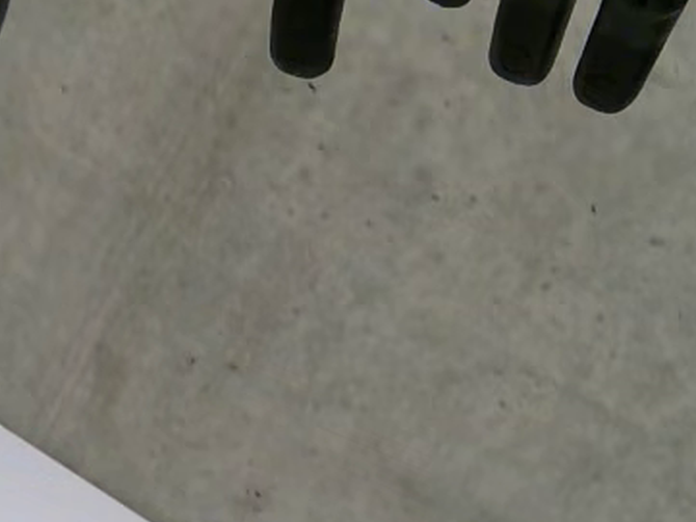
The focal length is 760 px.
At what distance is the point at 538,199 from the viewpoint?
0.657 m

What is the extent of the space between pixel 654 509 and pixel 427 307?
0.829 ft

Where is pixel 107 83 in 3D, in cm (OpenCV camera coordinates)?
(-22.6, -16.6, 70.0)

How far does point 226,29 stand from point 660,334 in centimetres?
46.0

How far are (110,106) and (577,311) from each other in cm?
45.7

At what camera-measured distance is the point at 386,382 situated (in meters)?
0.672

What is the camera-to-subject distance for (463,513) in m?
0.665

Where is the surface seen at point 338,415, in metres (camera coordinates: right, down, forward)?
(-0.009, 0.137, 0.677)

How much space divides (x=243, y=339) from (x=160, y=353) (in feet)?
0.265

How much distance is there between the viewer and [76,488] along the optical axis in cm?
68.1

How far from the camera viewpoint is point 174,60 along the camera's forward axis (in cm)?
69.3

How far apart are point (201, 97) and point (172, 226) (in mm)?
121

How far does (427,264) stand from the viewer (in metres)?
0.668

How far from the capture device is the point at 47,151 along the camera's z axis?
708mm

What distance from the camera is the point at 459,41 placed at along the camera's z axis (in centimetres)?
66.4

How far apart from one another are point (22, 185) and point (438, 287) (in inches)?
15.92

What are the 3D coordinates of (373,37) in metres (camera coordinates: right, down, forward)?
(0.021, -0.197, 0.672)

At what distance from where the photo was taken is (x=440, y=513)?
667 mm
